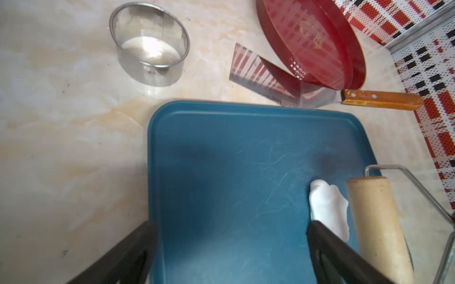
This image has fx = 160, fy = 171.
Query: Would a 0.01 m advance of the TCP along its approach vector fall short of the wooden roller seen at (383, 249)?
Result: Yes
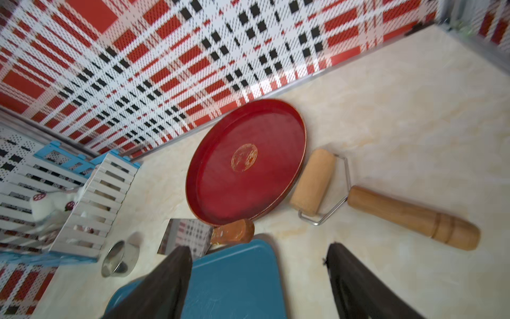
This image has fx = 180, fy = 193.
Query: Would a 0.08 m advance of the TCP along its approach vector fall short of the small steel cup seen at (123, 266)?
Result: Yes
